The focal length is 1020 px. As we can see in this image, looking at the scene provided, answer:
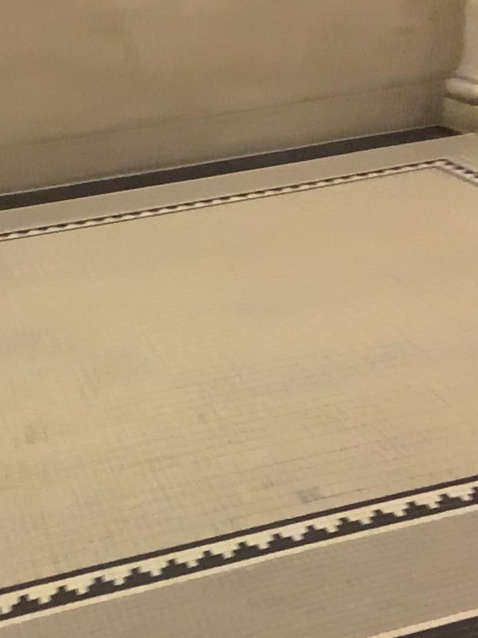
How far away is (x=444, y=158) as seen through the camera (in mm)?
4818

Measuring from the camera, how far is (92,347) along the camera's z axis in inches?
123

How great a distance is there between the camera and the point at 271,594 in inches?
79.7

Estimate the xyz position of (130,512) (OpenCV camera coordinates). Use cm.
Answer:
(-24, 44, 229)

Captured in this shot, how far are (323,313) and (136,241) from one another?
1.04m

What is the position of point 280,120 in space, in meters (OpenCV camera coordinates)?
(0.20, -0.96, 5.07)

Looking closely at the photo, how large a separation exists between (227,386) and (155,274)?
93 cm

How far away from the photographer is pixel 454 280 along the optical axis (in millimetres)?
3473

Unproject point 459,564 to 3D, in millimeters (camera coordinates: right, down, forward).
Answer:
(446, 499, 2090)

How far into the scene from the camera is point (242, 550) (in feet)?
7.08

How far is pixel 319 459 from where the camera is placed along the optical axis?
2468mm

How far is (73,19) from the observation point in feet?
15.0

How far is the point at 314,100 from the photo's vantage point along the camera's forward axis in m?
5.11

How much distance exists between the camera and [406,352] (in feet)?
9.78
